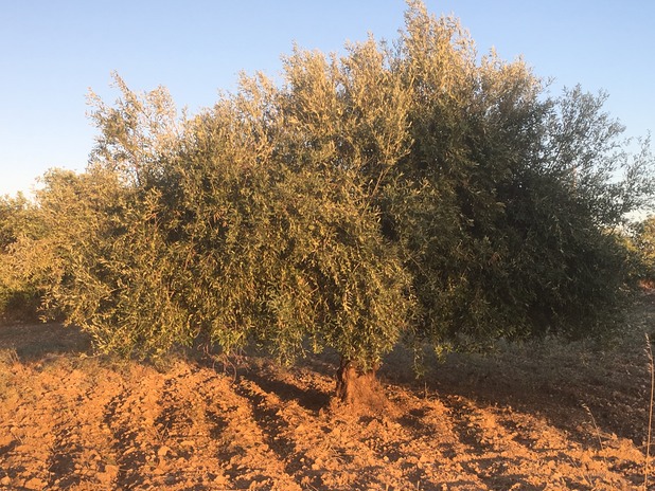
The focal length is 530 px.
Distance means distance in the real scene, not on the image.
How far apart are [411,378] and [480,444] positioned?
5.15 metres

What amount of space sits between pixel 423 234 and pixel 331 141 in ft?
6.57

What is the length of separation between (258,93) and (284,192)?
9.26 ft

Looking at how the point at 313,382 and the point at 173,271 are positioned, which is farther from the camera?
the point at 313,382

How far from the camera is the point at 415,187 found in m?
8.41

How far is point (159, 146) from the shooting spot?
27.9 ft

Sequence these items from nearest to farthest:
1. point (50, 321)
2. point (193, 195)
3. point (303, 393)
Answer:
point (193, 195) < point (303, 393) < point (50, 321)

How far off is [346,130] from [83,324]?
4984 millimetres

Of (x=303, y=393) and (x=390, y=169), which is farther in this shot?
(x=303, y=393)

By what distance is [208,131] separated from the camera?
8.52 metres

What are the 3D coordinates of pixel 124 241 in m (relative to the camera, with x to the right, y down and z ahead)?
(-2.99, -0.05, 7.73)

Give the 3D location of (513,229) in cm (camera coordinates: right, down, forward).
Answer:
(305, -27, 861)

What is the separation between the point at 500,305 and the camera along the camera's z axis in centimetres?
887

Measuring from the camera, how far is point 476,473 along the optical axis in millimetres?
6988

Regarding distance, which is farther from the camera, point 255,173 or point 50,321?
point 50,321

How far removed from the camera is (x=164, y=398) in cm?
1220

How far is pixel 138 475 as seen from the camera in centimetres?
752

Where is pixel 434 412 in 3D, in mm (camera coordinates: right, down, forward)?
(2153, 3375, 10617)

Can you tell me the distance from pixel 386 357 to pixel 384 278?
866 cm

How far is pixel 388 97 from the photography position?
8508 mm

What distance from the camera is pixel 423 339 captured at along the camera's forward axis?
9.36 meters

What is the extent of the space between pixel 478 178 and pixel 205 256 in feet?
14.9

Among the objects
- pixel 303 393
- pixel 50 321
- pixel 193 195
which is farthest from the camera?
pixel 50 321
